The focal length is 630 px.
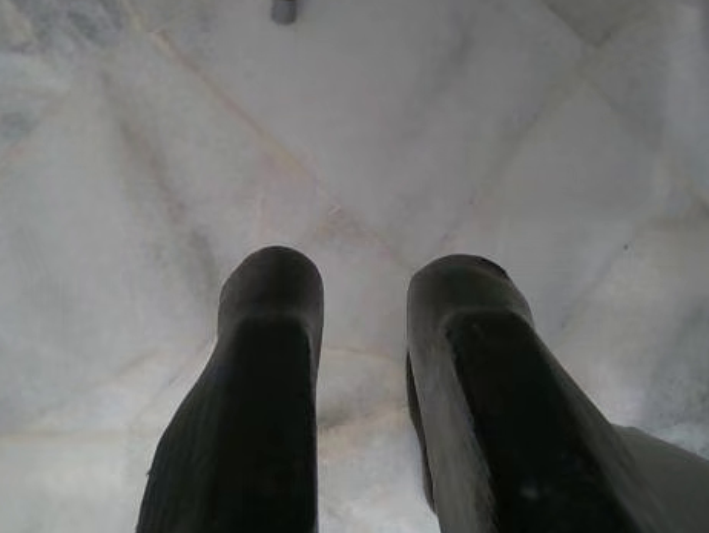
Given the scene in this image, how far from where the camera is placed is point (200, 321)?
2.081 feet

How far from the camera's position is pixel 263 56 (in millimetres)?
618

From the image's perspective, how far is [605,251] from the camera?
612 millimetres

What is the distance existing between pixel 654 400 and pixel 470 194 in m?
0.265

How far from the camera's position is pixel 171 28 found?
623 millimetres

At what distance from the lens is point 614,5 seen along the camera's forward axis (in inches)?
23.73

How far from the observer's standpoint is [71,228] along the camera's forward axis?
0.639 meters

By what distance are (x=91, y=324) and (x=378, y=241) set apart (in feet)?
1.025

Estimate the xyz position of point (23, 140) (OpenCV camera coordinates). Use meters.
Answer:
(-0.352, -0.134, 0.639)

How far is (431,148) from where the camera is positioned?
2.014 feet

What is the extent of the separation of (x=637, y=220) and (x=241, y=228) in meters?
0.386

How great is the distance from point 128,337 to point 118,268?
2.86 inches

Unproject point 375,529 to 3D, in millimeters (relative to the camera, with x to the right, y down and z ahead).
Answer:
(20, 262, 630)

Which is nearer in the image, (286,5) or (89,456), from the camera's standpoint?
(286,5)

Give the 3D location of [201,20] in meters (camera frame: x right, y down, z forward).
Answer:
(-0.156, -0.250, 0.620)

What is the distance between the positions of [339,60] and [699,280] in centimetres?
40.6

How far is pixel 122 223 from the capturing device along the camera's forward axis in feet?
2.083

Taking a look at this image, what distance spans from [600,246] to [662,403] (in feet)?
0.531

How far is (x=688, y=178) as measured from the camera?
0.606m
